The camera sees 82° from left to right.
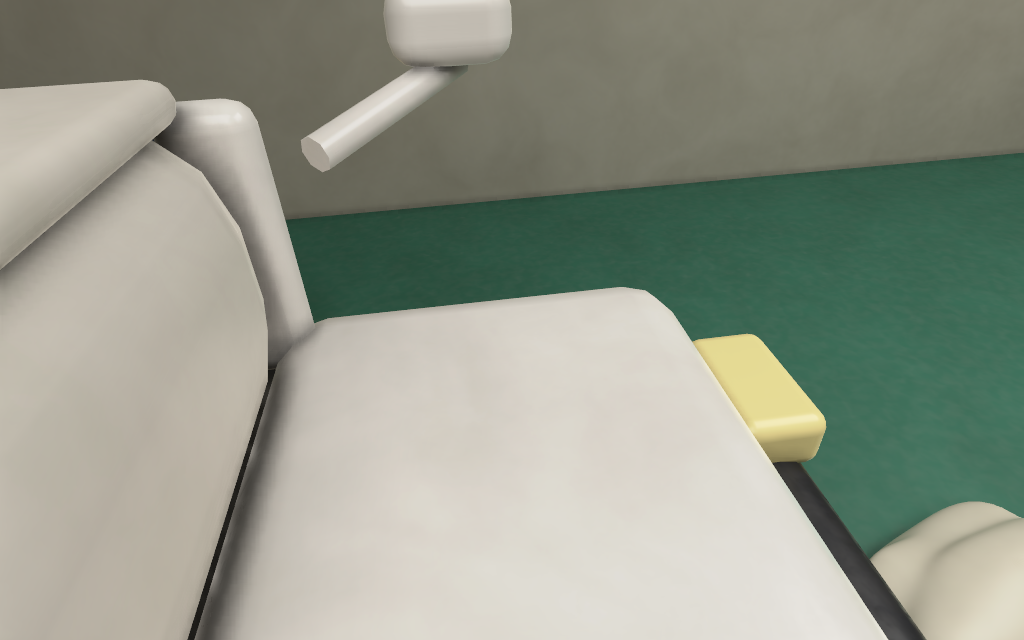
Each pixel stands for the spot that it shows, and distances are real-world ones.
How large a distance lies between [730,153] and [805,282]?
3.681 feet

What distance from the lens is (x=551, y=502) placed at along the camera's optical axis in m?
0.693

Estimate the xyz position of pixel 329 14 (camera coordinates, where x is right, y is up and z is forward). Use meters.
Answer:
(-0.800, 1.339, 2.568)

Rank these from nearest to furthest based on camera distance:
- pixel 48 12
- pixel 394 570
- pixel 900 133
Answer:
pixel 394 570 → pixel 48 12 → pixel 900 133

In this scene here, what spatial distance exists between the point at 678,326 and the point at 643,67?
2.264 m

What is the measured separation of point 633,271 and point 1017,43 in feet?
8.339

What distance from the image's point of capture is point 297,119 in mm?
2793

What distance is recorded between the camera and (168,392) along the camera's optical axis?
1.758ft

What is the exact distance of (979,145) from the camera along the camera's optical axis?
339.1 cm

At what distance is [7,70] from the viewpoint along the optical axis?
2518 millimetres

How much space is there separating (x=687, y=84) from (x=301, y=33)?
73.05 inches

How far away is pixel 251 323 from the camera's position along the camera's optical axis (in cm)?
76.8

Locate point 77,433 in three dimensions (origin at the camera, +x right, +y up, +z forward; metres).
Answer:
(-0.315, -0.082, 0.425)

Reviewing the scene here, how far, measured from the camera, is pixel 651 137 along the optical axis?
3.088m

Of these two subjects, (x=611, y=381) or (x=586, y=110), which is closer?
(x=611, y=381)

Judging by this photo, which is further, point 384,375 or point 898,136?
point 898,136

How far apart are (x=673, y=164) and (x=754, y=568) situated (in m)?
2.874

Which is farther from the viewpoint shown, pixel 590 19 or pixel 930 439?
pixel 590 19

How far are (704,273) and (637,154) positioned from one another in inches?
38.19

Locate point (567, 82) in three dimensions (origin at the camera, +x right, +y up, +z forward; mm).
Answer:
(272, 1163, 2871)

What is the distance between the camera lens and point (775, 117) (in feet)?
10.242

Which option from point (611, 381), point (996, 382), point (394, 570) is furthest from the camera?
point (996, 382)

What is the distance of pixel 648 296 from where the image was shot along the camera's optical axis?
107.0 centimetres
